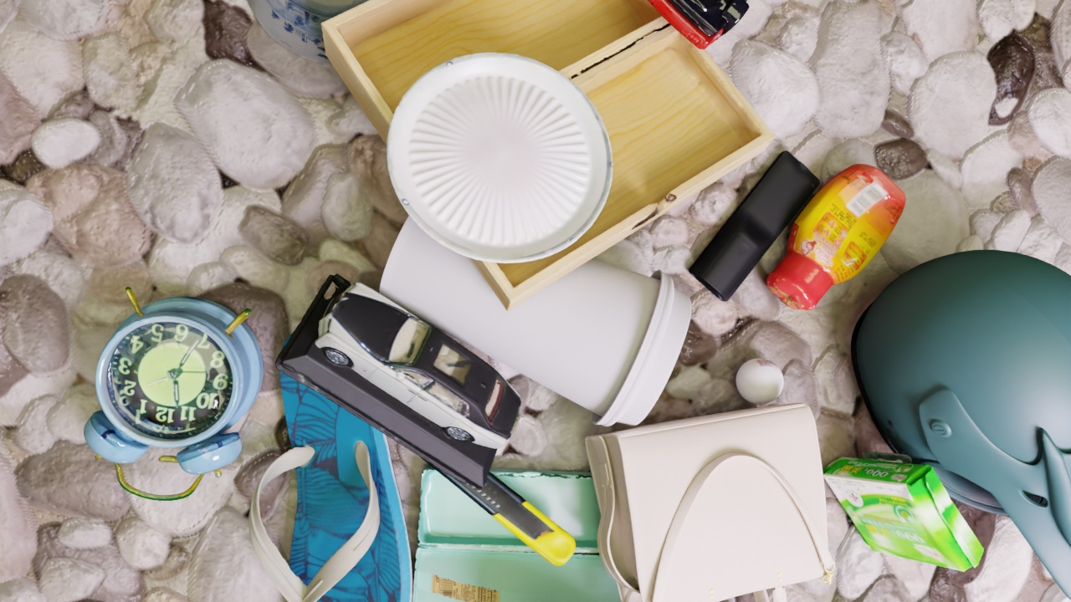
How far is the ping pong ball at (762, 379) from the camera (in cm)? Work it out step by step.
Edge pixels: (734, 381), (784, 381)
Physical size: about 4.4 cm
Apparent size = 784 - 734 = 50 px
Focal length: about 770 px
Distance from the camera = focal length * physical size / apparent size = 770 * 4.4 / 50 = 67.8 cm
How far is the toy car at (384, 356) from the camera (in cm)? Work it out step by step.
Edge pixels: (304, 314), (507, 441)
Physical size: about 18.1 cm
Apparent size = sqrt((507 - 304)^2 + (441 - 314)^2) = 239 px
Distance from the camera = focal length * physical size / apparent size = 770 * 18.1 / 239 = 58.3 cm
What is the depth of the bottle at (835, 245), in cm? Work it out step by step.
Edge pixels: (887, 176), (781, 300)
Physical size: about 14.4 cm
Apparent size = sqrt((887 - 781)^2 + (300 - 176)^2) = 163 px
Distance from the camera = focal length * physical size / apparent size = 770 * 14.4 / 163 = 68.0 cm
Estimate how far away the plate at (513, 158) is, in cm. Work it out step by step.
Edge pixels: (386, 158), (612, 158)
Physical size: about 15.6 cm
Apparent size = 612 - 386 = 226 px
Distance from the camera = focal length * physical size / apparent size = 770 * 15.6 / 226 = 53.2 cm
